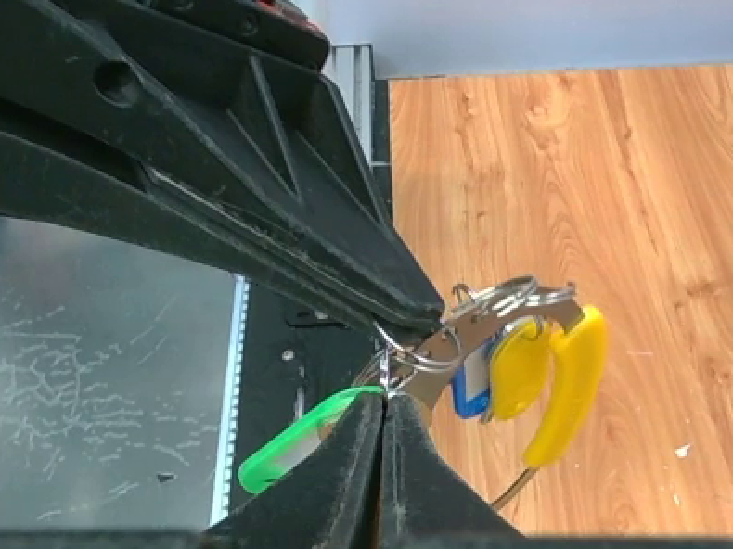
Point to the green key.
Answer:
[301, 440]

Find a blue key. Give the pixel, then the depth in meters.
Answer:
(474,392), 0.175 meters

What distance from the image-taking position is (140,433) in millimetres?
606

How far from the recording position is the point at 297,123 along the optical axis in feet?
0.65

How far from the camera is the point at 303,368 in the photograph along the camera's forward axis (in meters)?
0.63

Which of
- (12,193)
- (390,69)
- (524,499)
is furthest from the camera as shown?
(390,69)

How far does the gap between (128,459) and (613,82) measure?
0.65 m

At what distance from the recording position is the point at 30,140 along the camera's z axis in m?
0.15

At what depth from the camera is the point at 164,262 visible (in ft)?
2.35

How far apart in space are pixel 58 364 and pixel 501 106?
1.745ft

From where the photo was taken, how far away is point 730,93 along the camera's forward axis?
80.3 centimetres

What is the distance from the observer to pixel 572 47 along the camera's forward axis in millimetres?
892

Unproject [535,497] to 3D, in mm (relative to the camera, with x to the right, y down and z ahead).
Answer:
(131, 173, 542)

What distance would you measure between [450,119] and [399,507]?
0.76 m

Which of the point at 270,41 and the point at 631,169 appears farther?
the point at 631,169

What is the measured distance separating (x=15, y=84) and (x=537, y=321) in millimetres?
122

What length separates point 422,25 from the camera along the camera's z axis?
0.87m

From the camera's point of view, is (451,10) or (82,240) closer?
(82,240)

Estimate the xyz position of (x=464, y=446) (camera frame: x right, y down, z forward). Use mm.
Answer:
(80, 139, 574)
